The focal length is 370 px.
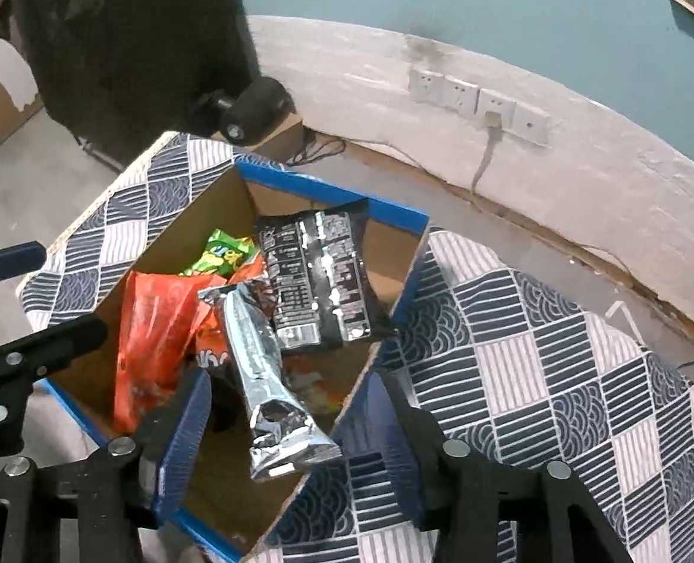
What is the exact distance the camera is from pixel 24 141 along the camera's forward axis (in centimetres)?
145.4

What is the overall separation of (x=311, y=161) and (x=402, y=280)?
30.89 inches

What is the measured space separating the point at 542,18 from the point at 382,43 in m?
0.39

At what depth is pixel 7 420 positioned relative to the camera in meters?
0.07

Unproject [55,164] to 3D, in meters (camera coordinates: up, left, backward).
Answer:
(0.566, 1.330, -1.243)

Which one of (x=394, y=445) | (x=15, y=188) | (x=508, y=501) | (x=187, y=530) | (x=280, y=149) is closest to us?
(x=508, y=501)

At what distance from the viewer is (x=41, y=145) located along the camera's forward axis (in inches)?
53.98

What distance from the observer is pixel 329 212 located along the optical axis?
261 millimetres

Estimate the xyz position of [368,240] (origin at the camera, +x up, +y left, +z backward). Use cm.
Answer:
(4.2, -2.2, -37.2)

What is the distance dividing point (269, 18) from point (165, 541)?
46.59 inches

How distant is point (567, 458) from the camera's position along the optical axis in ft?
0.97

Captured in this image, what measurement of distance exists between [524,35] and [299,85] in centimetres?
66.3

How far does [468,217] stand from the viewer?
93.4cm

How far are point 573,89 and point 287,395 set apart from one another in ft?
2.49

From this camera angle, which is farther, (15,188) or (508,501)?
(15,188)

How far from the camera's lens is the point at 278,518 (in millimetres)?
181

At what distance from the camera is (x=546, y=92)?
0.60 metres

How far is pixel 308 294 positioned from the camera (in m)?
0.24

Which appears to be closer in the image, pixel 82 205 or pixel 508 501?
pixel 508 501

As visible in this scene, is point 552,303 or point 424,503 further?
point 552,303

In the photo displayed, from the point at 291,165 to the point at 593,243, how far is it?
88.9cm

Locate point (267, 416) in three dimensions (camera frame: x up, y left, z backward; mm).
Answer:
(-73, 41, -184)

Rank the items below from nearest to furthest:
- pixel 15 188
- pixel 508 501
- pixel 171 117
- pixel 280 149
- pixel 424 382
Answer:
pixel 508 501
pixel 424 382
pixel 171 117
pixel 280 149
pixel 15 188
